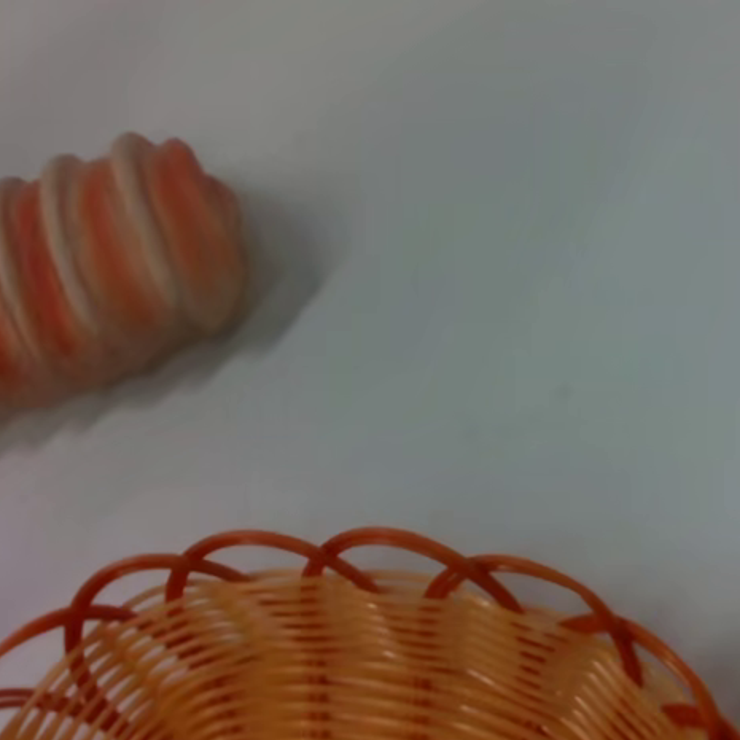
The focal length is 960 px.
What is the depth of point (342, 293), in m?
0.28
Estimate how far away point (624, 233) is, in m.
0.27
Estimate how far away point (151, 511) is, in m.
0.26
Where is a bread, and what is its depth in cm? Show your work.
Pixel: (109, 257)
Endpoints: (65, 156), (138, 371)
Size in pixels = sqrt((138 - 65)^2 + (371 - 156)^2) = 227 px
True size: about 6.1 cm
Depth = focal length * true size / size in pixels = 960 * 6.1 / 227 = 25.8 cm
